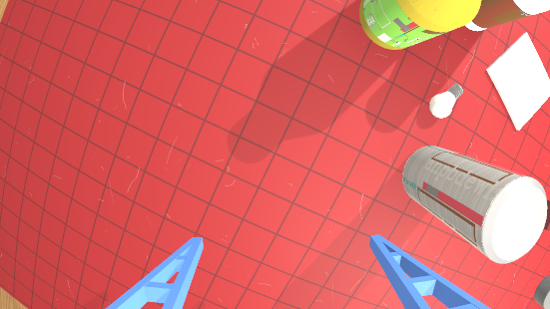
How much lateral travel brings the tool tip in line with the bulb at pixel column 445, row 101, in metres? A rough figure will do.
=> I'd say 0.14 metres to the right.
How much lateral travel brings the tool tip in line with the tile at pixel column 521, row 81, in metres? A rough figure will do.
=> I'd say 0.25 metres to the right.
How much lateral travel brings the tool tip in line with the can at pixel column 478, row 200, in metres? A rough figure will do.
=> I'd say 0.11 metres to the right.
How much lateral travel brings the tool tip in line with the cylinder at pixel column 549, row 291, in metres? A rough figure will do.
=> I'd say 0.34 metres to the right.
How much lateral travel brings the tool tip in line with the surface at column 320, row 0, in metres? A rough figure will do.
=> I'd say 0.04 metres to the right.
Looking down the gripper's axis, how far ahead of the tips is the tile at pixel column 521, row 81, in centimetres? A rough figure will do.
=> 12 centimetres forward.
